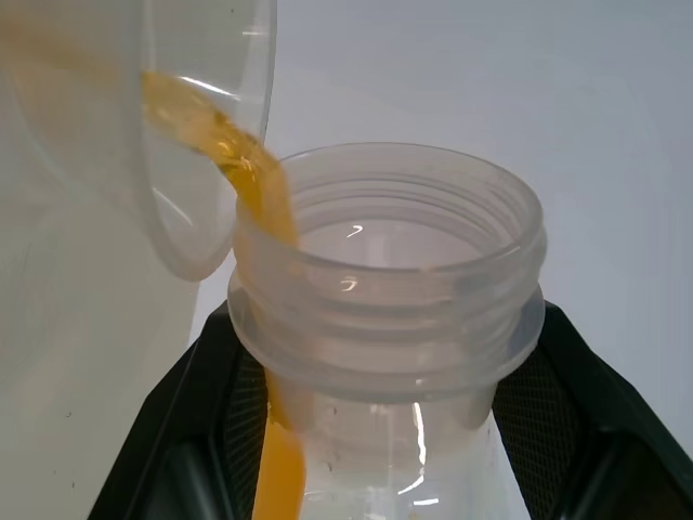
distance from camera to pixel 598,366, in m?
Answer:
about 0.067 meters
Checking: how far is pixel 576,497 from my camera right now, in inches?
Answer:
about 2.5 inches
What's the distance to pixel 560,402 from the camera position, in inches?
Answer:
about 2.5 inches
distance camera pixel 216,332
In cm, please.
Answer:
about 7.1 centimeters
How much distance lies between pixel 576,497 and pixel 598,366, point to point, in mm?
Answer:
about 20 millimeters
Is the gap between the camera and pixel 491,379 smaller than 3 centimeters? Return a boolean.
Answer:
false
